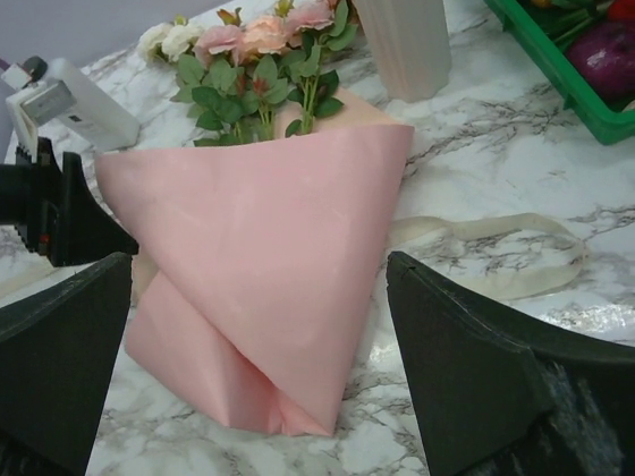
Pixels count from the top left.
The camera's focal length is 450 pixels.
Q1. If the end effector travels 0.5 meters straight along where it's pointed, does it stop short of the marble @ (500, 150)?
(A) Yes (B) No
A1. (B)

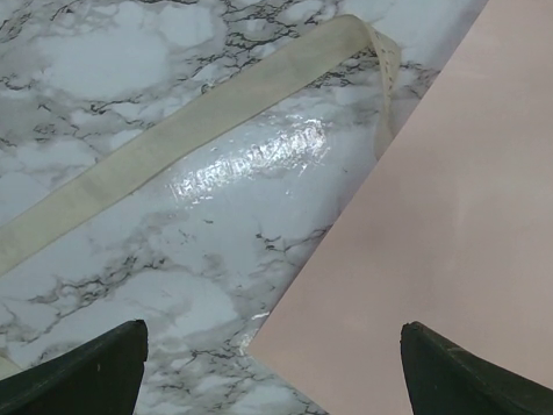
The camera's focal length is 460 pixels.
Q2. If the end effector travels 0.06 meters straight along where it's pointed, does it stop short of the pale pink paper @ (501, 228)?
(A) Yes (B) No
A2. (A)

